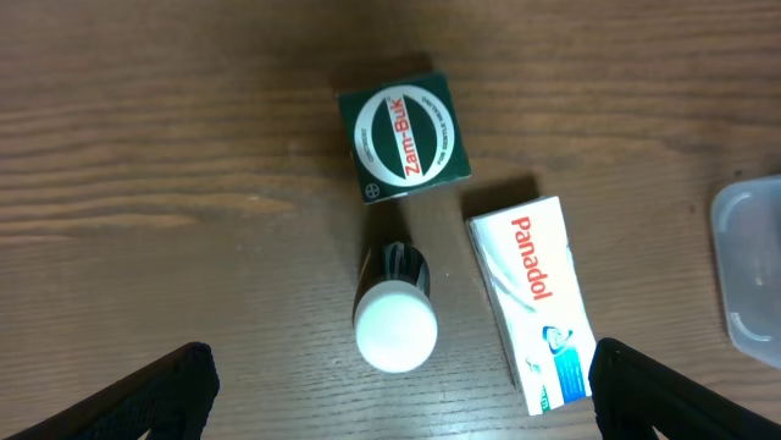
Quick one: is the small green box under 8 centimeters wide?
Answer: yes
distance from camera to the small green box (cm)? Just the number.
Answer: 22.1
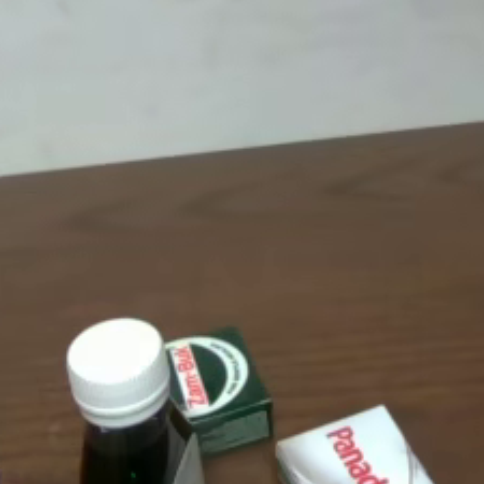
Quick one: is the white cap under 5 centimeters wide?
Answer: yes
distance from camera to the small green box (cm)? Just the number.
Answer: 31.2
